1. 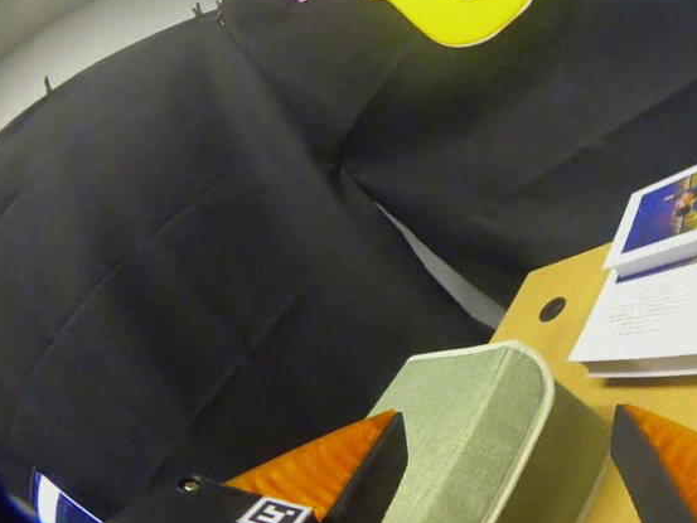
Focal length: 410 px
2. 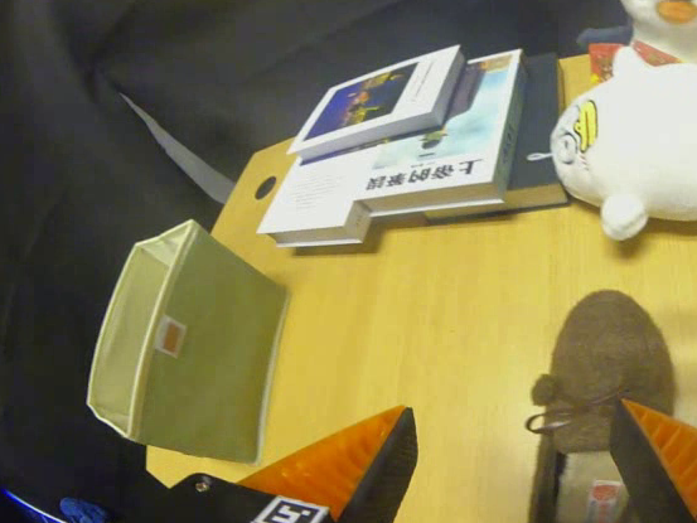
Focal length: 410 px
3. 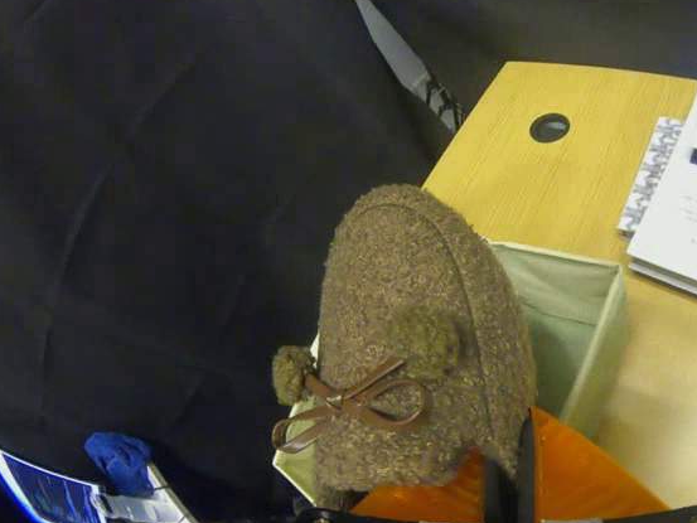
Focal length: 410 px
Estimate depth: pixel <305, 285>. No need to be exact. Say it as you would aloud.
Ninety-five centimetres.

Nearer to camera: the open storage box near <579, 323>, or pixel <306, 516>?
Pixel <306, 516>.

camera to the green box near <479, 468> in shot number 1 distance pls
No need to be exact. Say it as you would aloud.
Twenty-six centimetres.

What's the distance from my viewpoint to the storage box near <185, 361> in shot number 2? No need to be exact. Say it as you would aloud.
Forty-one centimetres.

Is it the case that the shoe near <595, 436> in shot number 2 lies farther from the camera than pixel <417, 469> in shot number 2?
No.

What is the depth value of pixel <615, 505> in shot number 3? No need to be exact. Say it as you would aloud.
Six centimetres.

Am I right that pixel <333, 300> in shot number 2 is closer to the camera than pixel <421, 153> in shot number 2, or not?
No.

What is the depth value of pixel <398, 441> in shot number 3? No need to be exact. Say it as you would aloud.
Eleven centimetres.

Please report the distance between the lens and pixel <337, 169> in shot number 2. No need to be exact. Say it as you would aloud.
Fifty-one centimetres.

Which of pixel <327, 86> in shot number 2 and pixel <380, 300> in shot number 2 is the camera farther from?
Pixel <327, 86> in shot number 2.

